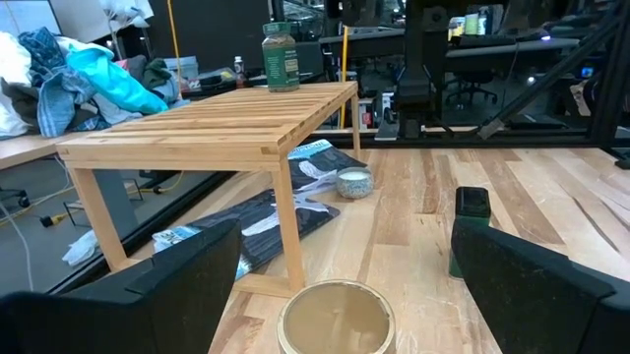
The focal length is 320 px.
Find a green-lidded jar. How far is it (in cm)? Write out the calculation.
Pixel: (279, 43)
Edge pixels: (264, 59), (297, 54)
Apparent span = sqrt((297 - 264)^2 + (59 - 54)^2) = 33 px
Physical span ≈ 5.4 cm
Distance from the camera = focal length * physical span / apparent span = 320 * 5.4 / 33 = 52.4 cm
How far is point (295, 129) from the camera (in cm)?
30.1
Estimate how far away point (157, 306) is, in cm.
5.9
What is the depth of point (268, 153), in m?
0.265
